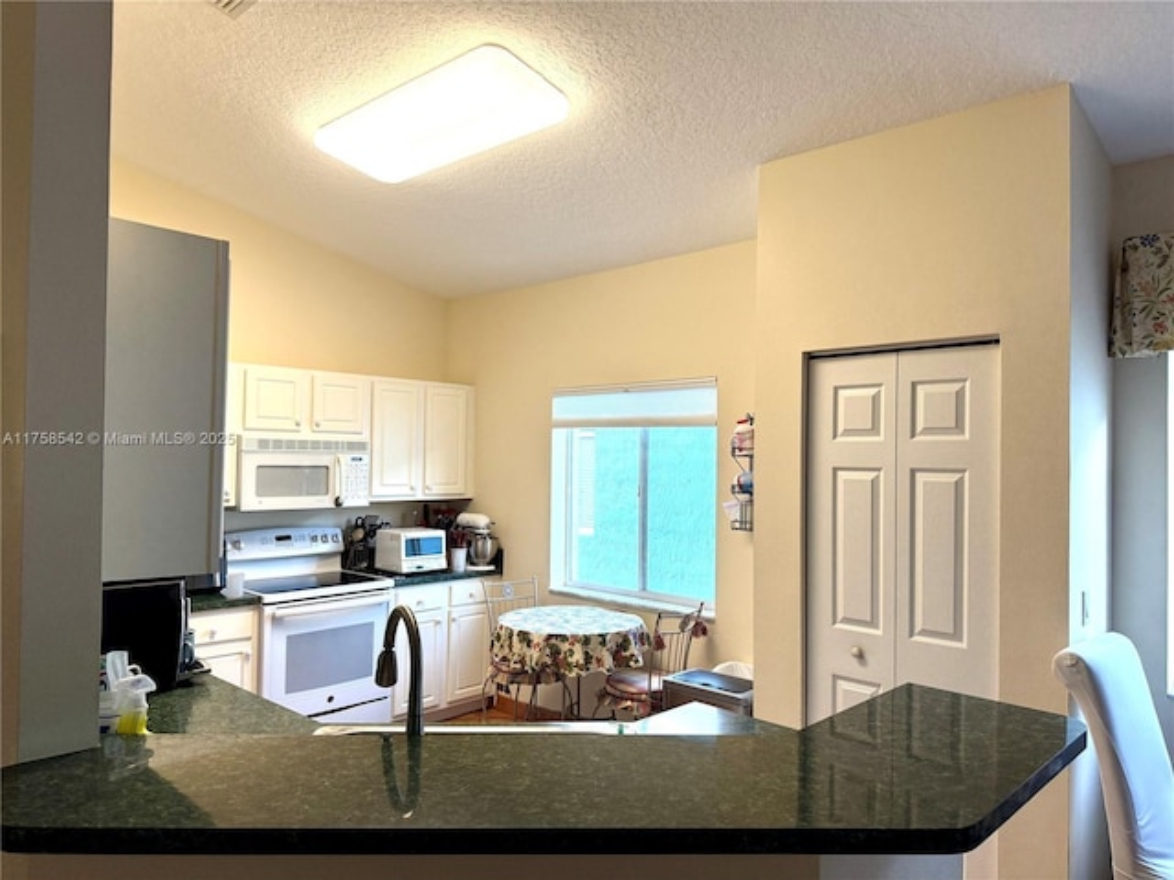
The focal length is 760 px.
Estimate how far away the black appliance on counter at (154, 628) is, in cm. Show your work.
Endpoints: (161, 578), (161, 691)
True size ≈ 30.7 cm
Apparent size = 691 − 578 = 113 px
Depth = focal length × true size ÷ apparent size = 760 × 30.7 ÷ 113 = 206.5 cm
